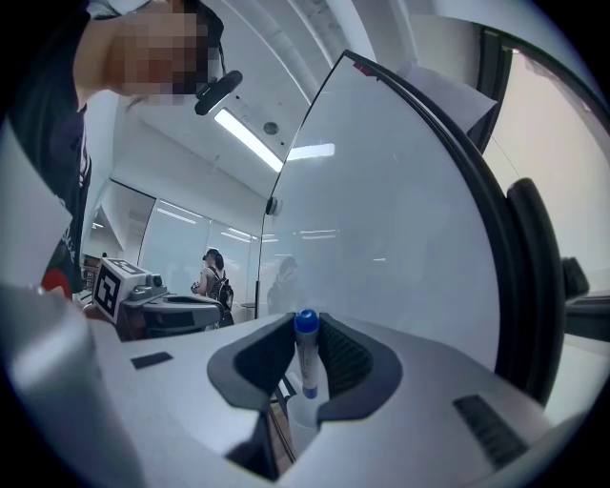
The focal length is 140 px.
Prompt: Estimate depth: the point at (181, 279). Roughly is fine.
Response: 76 in, roughly.

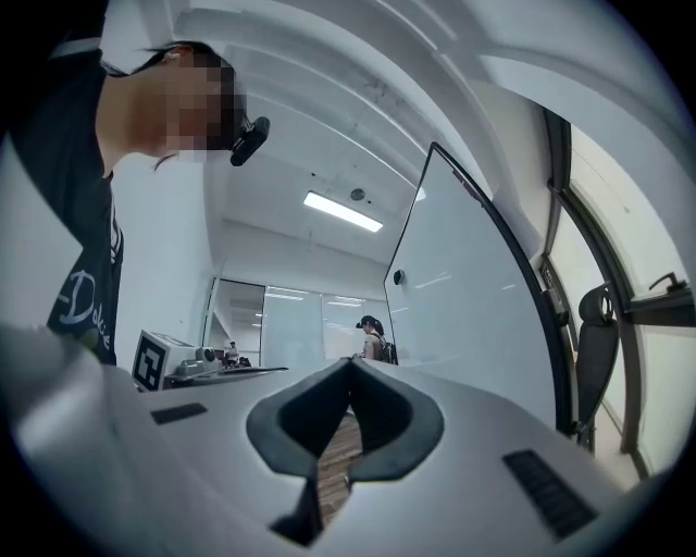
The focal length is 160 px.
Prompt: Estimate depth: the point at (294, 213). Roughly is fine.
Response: 106 in, roughly.

